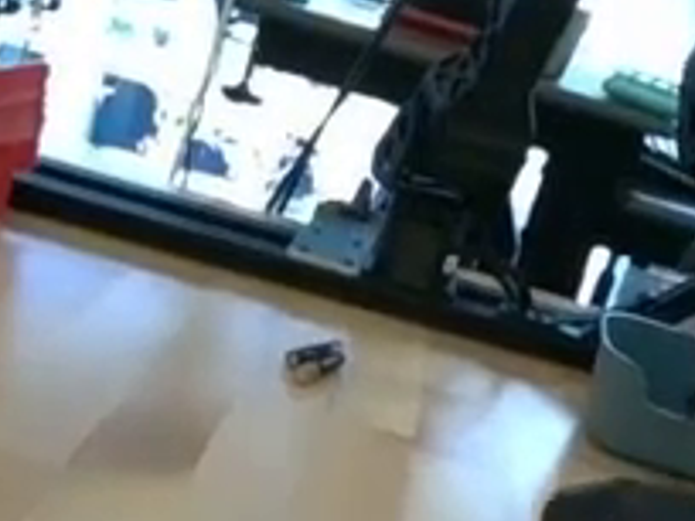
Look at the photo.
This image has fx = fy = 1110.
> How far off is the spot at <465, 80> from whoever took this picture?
699 millimeters.
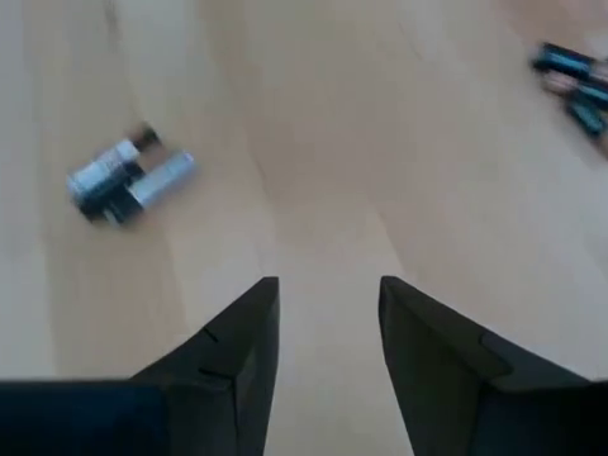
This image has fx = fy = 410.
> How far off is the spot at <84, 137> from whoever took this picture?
188 millimeters.
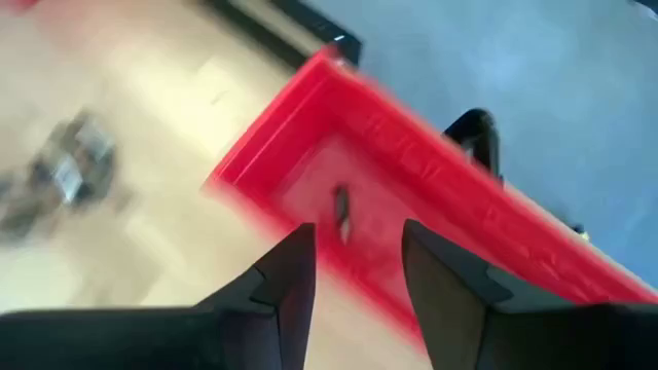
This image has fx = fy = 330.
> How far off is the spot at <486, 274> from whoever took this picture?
69 millimeters.
